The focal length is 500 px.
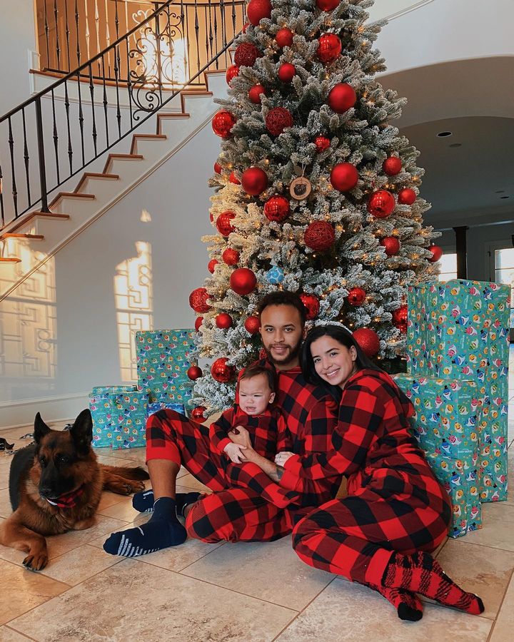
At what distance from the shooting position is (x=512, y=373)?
636cm

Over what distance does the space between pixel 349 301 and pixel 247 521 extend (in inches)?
45.0

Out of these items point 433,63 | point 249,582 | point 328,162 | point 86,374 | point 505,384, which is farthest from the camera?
point 86,374

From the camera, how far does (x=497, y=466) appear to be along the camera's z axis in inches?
83.0

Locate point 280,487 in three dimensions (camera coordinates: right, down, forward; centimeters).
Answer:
(8, 58, 174)

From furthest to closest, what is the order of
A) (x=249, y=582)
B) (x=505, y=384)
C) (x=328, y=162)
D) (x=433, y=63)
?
1. (x=433, y=63)
2. (x=328, y=162)
3. (x=505, y=384)
4. (x=249, y=582)

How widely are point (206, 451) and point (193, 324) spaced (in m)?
2.55

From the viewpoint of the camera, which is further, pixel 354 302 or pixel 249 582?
pixel 354 302

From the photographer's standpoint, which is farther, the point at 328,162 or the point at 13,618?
the point at 328,162

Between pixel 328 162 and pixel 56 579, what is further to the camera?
pixel 328 162

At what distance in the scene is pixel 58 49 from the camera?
5.45 meters

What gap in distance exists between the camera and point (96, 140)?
5559 millimetres

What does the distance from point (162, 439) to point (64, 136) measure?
4.52 metres

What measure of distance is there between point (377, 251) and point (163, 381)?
5.69ft

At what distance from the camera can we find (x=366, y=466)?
1636mm

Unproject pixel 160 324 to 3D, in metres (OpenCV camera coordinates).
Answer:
(-0.85, 0.03, 4.41)

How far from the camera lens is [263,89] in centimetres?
261

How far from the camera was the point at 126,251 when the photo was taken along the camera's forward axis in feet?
14.3

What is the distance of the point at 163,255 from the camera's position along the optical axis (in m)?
4.38

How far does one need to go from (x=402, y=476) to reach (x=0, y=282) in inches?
136

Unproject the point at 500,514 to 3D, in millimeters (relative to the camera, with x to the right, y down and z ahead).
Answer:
(961, 764, 1987)

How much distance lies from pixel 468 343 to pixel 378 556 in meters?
0.89

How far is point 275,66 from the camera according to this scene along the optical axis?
100 inches
